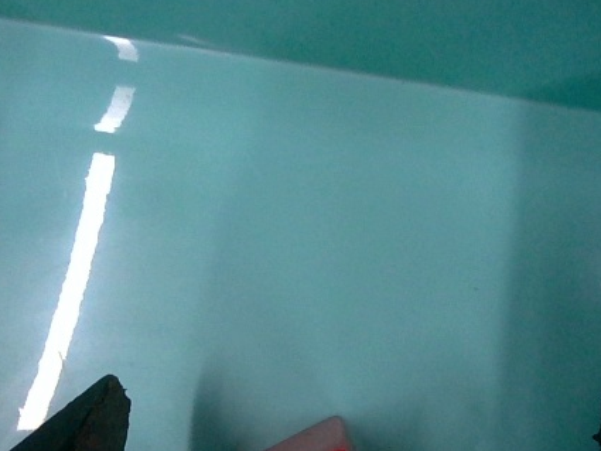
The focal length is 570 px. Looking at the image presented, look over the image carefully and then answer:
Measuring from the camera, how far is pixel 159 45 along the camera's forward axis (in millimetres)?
137

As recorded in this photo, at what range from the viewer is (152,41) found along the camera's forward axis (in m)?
0.138

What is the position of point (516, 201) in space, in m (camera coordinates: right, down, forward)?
(0.049, -0.005, 0.128)

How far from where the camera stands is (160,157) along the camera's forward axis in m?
0.132

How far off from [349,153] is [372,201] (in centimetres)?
1.2

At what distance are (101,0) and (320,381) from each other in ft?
0.318

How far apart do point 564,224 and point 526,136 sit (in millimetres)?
22

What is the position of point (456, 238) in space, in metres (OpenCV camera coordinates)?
(0.035, 0.003, 0.126)

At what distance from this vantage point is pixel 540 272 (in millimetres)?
125

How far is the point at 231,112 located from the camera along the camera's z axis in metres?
0.133

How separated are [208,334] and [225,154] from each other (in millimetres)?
41

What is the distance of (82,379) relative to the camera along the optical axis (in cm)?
12.3

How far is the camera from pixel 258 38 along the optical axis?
131 millimetres

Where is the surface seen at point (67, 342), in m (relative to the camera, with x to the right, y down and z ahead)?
(-0.052, 0.026, 0.125)

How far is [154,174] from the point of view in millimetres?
131

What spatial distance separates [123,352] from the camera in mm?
124

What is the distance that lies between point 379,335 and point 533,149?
0.056m
